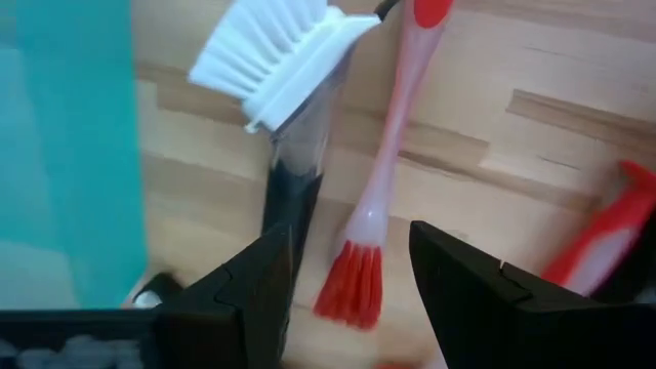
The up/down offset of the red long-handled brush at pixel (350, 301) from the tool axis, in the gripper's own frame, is 7 cm down.
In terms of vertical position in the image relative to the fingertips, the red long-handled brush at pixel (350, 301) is further down.
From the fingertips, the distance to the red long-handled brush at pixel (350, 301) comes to 8 cm.
